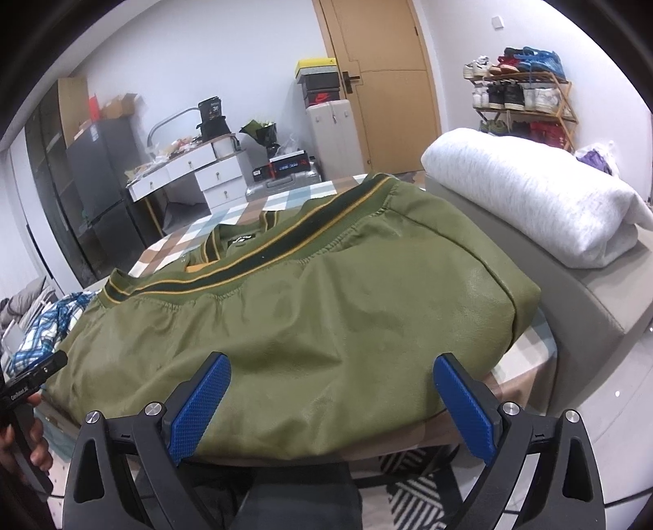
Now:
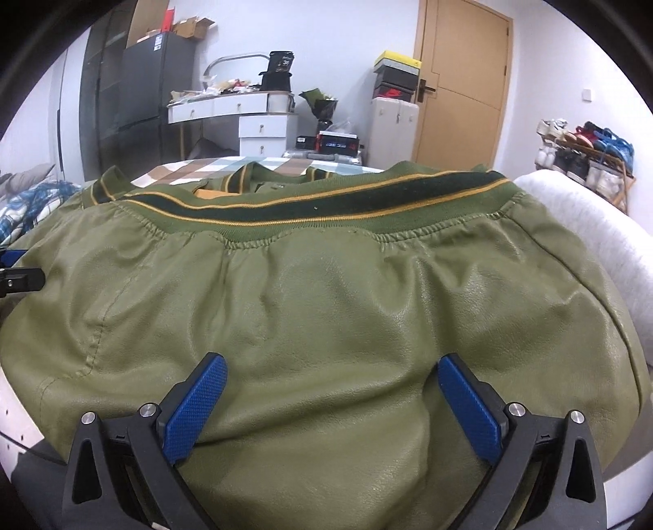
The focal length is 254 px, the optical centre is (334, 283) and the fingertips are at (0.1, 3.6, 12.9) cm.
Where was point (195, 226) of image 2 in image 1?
[195, 294]
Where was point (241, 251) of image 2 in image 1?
[226, 299]
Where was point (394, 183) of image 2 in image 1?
[304, 220]
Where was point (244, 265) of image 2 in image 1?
[229, 306]
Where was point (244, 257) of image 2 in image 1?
[228, 301]
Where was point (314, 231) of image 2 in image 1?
[264, 273]
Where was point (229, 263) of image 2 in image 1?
[221, 308]
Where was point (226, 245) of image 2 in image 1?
[217, 298]
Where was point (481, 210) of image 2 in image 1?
[368, 212]
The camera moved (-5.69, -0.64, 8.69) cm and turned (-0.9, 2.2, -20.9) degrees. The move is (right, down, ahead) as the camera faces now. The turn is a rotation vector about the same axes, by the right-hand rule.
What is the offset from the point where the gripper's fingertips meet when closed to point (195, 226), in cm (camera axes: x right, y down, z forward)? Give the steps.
In image 1: (195, 294)
Lens distortion: too large to triangulate
Depth by eye ≈ 16.0 cm
Right of the camera ≈ -10.0 cm
Down from the camera ≈ -4.2 cm
Offset = (right, down, depth) - fingertips = (-10.0, -4.2, 16.0) - (0.1, 3.6, 12.9) = (-10.1, -7.8, 3.1) cm
Between the fingers? no
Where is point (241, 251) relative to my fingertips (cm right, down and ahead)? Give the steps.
In image 1: (226, 299)
Lens distortion: too large to triangulate
Depth by eye ≈ 14.8 cm
Right of the camera ≈ -5.7 cm
Down from the camera ≈ -2.0 cm
Offset = (right, down, depth) - fingertips = (-5.7, -2.0, 14.8) - (0.1, 3.6, 12.9) = (-5.8, -5.6, 1.9) cm
Between the fingers? no
